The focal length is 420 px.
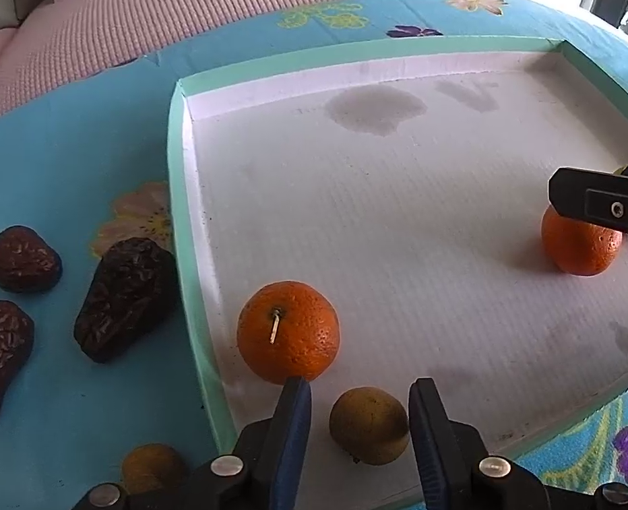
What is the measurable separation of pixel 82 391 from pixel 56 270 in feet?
0.217

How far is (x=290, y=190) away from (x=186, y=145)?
6.5cm

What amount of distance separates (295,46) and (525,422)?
291mm

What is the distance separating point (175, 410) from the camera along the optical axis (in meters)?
0.146

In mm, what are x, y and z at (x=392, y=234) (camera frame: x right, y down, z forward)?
(35, -9, 184)

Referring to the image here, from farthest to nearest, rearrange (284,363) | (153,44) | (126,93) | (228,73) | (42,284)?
(153,44) > (126,93) > (228,73) > (42,284) > (284,363)

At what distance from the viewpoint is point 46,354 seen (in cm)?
16.1

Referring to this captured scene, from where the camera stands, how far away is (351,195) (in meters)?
0.199

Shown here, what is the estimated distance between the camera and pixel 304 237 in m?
0.186

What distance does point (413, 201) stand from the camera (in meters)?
0.195

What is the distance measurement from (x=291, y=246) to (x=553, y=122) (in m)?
0.195

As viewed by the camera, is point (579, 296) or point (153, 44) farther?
point (153, 44)

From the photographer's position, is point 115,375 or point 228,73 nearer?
point 115,375

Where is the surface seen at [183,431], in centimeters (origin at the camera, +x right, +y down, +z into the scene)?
(-5.1, 6.5, 14.1)

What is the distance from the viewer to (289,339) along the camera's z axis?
0.421 ft

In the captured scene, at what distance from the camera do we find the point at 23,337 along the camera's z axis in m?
0.153

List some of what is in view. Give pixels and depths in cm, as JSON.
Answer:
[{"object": "small brown fruit", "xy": [369, 425], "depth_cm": 11.4}, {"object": "orange", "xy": [290, 331], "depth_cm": 13.0}]

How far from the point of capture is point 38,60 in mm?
349
